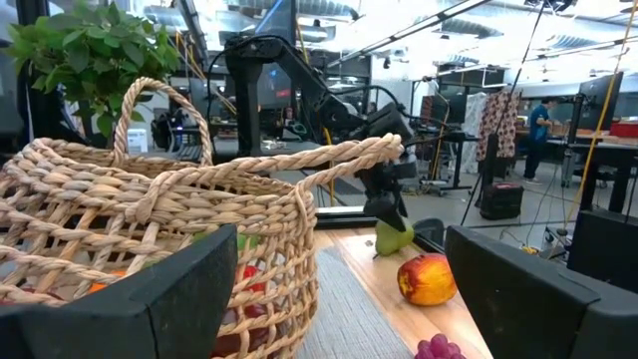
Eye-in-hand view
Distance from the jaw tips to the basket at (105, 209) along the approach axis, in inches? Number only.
2.9
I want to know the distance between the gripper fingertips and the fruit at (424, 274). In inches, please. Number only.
15.8
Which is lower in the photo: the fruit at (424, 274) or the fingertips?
the fruit at (424, 274)
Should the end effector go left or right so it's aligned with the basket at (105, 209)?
left
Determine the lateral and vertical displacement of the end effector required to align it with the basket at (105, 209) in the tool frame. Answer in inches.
5.3 to the left / 1.0 down
